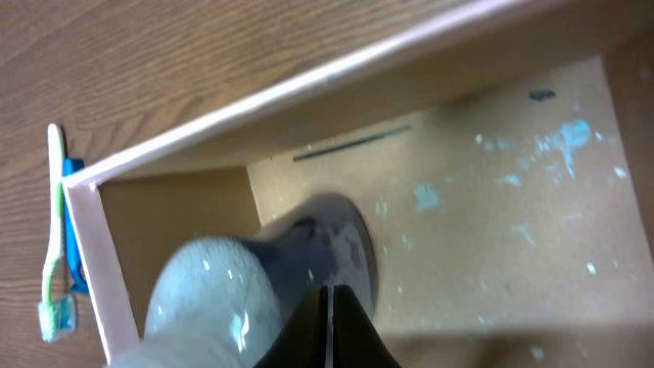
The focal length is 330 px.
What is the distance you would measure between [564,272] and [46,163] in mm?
393

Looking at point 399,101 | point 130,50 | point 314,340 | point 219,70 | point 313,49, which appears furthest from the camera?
point 130,50

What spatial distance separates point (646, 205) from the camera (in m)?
0.132

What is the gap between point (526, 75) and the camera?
14.0cm

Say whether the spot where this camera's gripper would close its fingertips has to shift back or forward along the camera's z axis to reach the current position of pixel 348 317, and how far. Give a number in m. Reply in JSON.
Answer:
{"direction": "back", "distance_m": 0.023}

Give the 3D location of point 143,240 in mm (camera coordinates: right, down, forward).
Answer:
(-72, 23, 132)

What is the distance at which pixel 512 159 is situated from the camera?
14.9cm

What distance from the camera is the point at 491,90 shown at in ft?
0.491

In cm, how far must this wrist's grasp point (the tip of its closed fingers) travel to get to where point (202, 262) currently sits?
3.9

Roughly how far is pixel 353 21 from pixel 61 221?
0.295 meters

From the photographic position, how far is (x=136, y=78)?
241 millimetres

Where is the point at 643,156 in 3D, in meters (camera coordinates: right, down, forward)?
(0.127, -0.010, 0.131)

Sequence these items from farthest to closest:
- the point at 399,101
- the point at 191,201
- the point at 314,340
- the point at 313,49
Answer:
the point at 313,49 → the point at 191,201 → the point at 399,101 → the point at 314,340

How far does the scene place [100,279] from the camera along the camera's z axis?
0.381 feet

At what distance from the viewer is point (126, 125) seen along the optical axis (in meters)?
0.250

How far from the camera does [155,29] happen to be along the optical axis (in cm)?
23.0

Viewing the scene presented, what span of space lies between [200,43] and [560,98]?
0.203 metres

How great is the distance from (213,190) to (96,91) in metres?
0.168

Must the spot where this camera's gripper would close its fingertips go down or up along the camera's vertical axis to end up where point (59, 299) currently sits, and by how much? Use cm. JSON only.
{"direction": "down", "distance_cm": 7.0}

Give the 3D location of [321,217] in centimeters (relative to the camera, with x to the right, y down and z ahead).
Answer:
(-0.1, 1.7, 16.1)

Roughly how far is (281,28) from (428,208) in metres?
0.130

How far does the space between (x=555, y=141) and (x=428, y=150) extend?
53 millimetres

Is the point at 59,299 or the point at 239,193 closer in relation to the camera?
the point at 239,193

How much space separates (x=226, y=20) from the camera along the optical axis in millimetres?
205

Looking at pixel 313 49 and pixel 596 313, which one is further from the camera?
pixel 313 49

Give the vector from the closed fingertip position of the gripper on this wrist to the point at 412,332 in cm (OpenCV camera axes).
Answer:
(4.7, 4.5, 8.1)

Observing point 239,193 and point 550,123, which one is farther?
point 239,193
